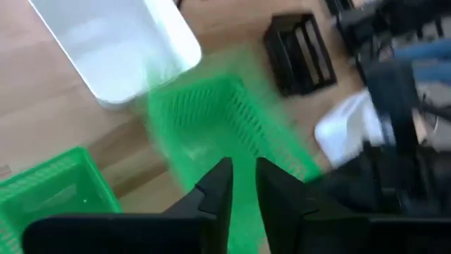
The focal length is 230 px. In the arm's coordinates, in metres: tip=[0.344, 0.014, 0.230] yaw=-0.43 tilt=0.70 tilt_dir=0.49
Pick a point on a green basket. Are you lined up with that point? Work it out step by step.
Green basket: pixel (61, 187)
Going straight down, the gripper lands at: (156, 171)
Error right in the picture ≈ -0.111 m
Error up in the picture ≈ -0.019 m
Picture right, in the arm's axes = (cos(yaw), sin(yaw)) = (cos(-0.43), sin(-0.43)) = (0.909, -0.417)
Picture up, in the arm's axes = (-sin(yaw), cos(yaw)) = (0.417, 0.909)
Move = error right × picture right + error up × picture up = -0.111 × (0.909, -0.417) + (-0.019) × (0.417, 0.909) = (-0.109, 0.029) m
Goal = tip + move = (0.344, 0.014) + (-0.109, 0.029) = (0.235, 0.043) m
Distance to move = √((-0.109)² + 0.029²) = 0.113 m
Lined up (within 0.02 m)? 0.113 ≥ 0.02, so no
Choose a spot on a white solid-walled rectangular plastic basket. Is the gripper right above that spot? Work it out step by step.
White solid-walled rectangular plastic basket: pixel (125, 39)
Going straight down, the gripper lands at: (156, 171)
Error right in the picture ≈ -0.055 m
Error up in the picture ≈ 0.190 m
Picture right, in the arm's axes = (cos(yaw), sin(yaw)) = (cos(-0.43), sin(-0.43)) = (0.909, -0.417)
Picture up, in the arm's axes = (-sin(yaw), cos(yaw)) = (0.417, 0.909)
Move = error right × picture right + error up × picture up = -0.055 × (0.909, -0.417) + 0.190 × (0.417, 0.909) = (0.029, 0.196) m
Goal = tip + move = (0.344, 0.014) + (0.029, 0.196) = (0.373, 0.210) m
Distance to move = √(0.029² + 0.196²) = 0.198 m
Lined up (within 0.02 m)? 0.198 ≥ 0.02, so no
